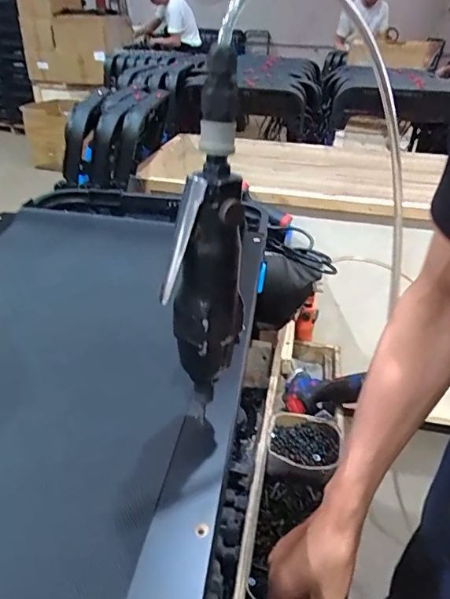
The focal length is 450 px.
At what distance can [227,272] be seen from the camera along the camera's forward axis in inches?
13.14

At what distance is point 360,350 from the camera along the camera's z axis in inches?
55.26

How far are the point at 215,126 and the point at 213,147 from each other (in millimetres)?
14

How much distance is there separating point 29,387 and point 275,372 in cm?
52.8

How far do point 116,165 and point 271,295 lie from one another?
1.896 ft

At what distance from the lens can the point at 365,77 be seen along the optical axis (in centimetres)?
200.1

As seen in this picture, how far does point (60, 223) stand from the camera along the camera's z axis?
0.743 meters

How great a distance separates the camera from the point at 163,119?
1.647 m

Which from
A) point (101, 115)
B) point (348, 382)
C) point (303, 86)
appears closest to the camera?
point (348, 382)

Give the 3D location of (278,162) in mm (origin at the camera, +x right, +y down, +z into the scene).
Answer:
(209, -533, 1742)

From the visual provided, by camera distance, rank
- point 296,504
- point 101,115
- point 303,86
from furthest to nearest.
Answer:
point 303,86 → point 101,115 → point 296,504

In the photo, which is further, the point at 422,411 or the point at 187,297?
the point at 422,411

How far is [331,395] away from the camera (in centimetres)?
89.6

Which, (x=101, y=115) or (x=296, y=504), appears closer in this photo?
(x=296, y=504)

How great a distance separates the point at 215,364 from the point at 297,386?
59.2 centimetres

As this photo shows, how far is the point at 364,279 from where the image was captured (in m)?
1.289

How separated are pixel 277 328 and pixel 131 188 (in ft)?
2.063

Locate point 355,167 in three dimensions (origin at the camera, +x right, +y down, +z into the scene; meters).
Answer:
(0.547, -0.553, 1.875)

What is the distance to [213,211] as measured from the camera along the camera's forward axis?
0.310m

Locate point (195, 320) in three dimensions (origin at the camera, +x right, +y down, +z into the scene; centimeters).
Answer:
(-2.3, 1.6, 34.7)

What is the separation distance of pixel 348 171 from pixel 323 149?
0.136 metres

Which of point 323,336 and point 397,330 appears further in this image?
point 323,336

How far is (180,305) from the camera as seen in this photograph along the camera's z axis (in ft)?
1.176
